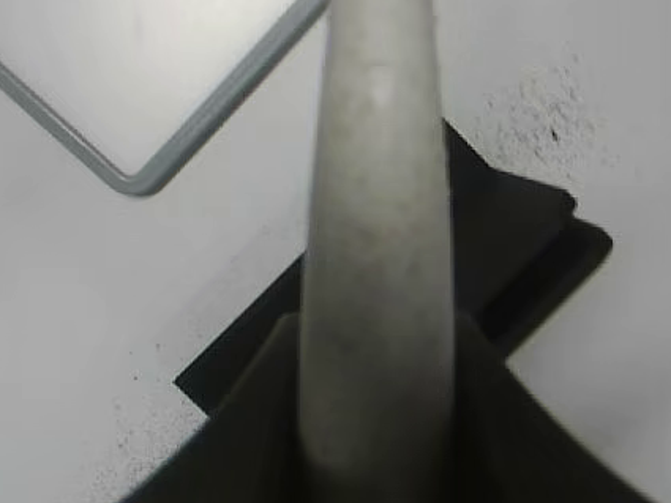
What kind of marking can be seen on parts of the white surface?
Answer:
Parts of the white surface are scattered with small dark specks.
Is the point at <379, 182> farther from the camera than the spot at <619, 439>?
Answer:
No
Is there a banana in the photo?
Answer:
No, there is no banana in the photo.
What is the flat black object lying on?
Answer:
A white surface
